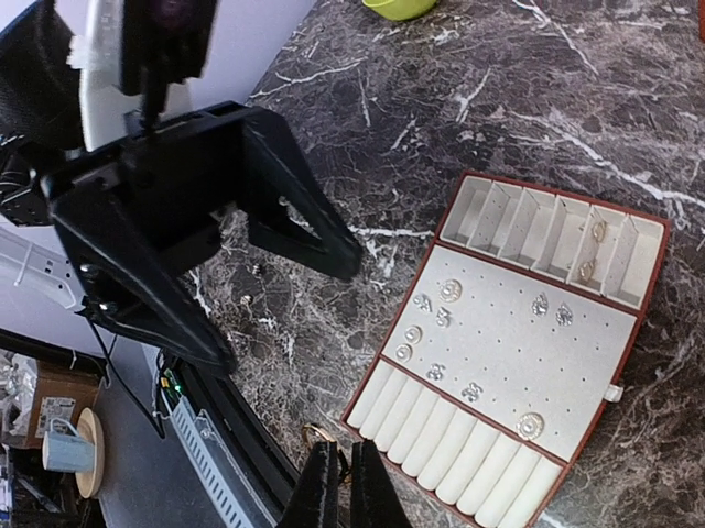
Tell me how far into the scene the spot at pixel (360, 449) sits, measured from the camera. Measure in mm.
I'd estimate 86 mm.
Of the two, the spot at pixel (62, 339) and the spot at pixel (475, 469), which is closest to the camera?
Should be the spot at pixel (475, 469).
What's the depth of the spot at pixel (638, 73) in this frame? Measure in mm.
Estimated at 210 mm.
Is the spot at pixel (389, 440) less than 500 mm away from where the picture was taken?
yes
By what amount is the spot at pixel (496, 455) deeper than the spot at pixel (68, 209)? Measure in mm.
Around 84 mm deeper.
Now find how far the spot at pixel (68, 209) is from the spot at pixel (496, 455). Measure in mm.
I get 239 mm.
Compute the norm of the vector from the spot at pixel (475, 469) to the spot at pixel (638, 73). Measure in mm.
Looks like 318 mm.
